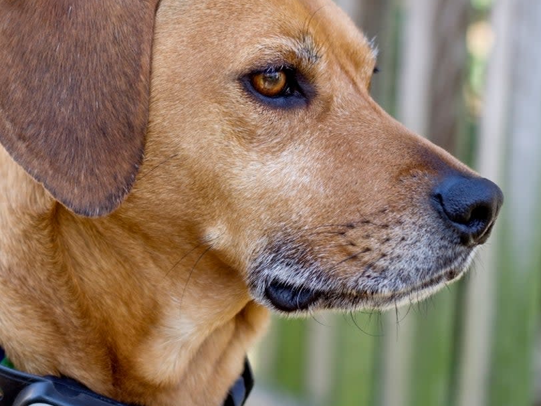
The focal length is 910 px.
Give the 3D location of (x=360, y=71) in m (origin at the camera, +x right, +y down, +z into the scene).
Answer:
(0.22, -0.33, 2.27)

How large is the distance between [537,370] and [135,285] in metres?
1.99

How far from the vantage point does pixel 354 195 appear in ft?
6.39

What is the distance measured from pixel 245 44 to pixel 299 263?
1.60 feet

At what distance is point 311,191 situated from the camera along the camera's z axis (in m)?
1.96

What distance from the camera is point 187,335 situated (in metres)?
2.02

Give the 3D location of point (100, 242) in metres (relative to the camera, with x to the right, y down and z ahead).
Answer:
(-0.36, 0.08, 1.91)

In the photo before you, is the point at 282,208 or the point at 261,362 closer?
the point at 282,208

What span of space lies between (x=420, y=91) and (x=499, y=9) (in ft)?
1.42

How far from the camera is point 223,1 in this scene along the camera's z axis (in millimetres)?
2007

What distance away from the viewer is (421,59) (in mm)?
3358

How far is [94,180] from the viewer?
1.78 metres

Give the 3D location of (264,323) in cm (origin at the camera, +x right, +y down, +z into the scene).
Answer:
(-2, 30, 228)

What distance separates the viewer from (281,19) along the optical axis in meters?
2.00

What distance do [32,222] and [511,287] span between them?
1882mm

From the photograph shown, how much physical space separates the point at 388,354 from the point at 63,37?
2.23 m

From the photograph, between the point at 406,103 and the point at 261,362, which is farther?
the point at 261,362

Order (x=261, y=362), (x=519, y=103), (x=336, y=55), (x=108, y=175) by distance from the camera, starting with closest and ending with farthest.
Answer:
1. (x=108, y=175)
2. (x=336, y=55)
3. (x=519, y=103)
4. (x=261, y=362)

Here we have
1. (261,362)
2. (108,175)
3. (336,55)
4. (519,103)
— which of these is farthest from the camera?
(261,362)

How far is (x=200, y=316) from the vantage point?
2.05 m

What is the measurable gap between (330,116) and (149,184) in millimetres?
440

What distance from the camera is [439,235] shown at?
6.36 feet

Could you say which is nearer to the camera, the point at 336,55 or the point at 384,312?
the point at 336,55
